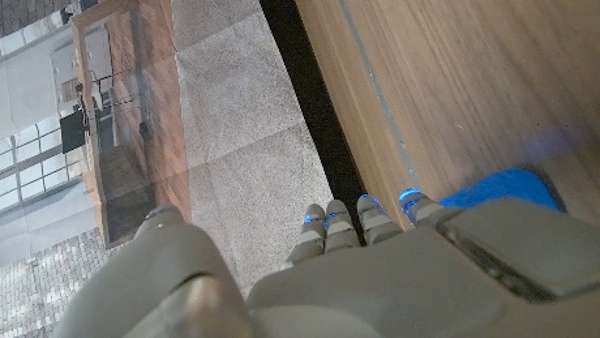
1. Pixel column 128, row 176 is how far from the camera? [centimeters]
Roughly 52.9 cm.
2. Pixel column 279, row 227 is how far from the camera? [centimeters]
Roughly 49.6 cm.
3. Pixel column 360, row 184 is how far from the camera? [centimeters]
Roughly 54.1 cm.
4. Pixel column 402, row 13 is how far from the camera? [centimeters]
Roughly 22.2 cm.
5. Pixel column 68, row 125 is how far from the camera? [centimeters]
Roughly 55.8 cm.
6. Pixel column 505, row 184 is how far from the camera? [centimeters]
Roughly 15.0 cm.
